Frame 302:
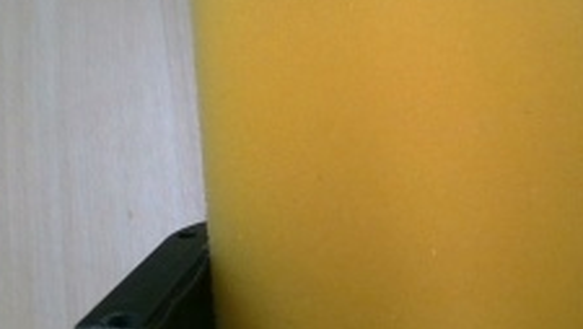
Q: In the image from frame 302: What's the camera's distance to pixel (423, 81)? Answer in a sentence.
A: The distance from the camera to pixel (423, 81) is 7.8 cm.
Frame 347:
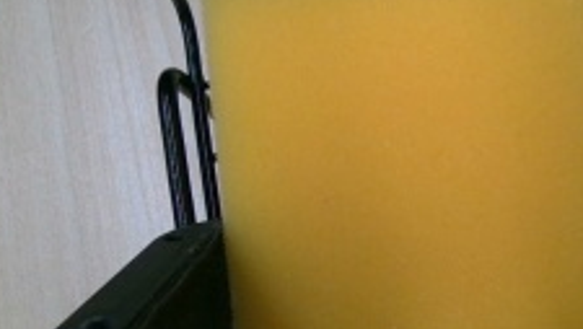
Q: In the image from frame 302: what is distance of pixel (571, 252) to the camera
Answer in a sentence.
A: Relative to the camera, pixel (571, 252) sits at a depth of 7.0 cm.
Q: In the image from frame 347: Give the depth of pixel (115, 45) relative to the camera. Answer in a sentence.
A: In camera coordinates, pixel (115, 45) has a depth of 18.3 cm.
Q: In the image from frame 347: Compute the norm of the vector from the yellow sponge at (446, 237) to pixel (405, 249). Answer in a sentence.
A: The actual distance between the yellow sponge at (446, 237) and pixel (405, 249) is close to 0.6 cm.
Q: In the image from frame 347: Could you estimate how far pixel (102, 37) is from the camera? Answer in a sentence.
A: Along the camera's viewing axis, pixel (102, 37) is 18.4 cm out.
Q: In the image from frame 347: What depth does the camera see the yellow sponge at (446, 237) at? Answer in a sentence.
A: Looking through the camera, the yellow sponge at (446, 237) is about 7.2 cm away.
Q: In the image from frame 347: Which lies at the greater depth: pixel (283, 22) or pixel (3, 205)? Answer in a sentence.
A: As for pixel (283, 22) and pixel (3, 205), the farther away is pixel (3, 205).
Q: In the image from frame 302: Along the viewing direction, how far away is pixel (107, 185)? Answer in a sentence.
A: Pixel (107, 185) sits 19.6 cm from the camera.
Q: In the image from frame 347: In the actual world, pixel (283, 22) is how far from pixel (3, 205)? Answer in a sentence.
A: A straight line from pixel (283, 22) to pixel (3, 205) would be 12.6 cm long.
